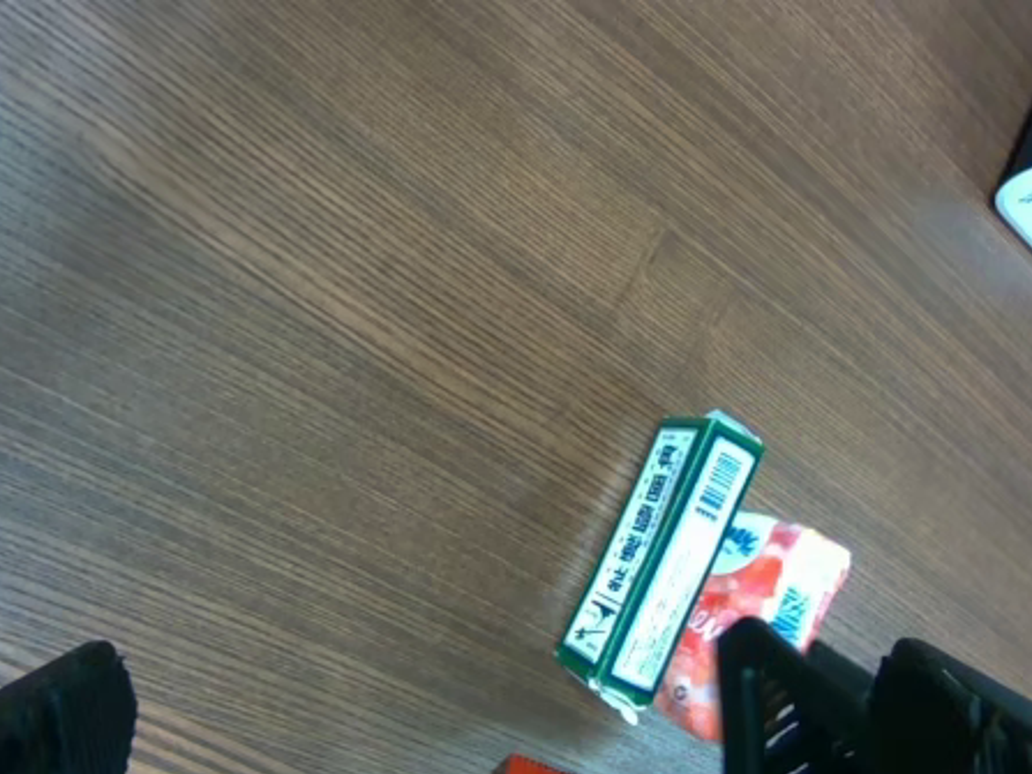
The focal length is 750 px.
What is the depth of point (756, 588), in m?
0.236
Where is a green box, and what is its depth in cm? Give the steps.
Location: (615, 648)
Endpoints: (596, 691), (724, 414)
Size in the image = sqrt((724 - 596)^2 + (691 - 414)^2) = 305 px
Real size ≈ 9.8 cm
Depth = focal length * real size / size in the image = 750 * 9.8 / 305 = 24.1 cm
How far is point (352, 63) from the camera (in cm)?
23.3
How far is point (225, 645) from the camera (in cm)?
22.2
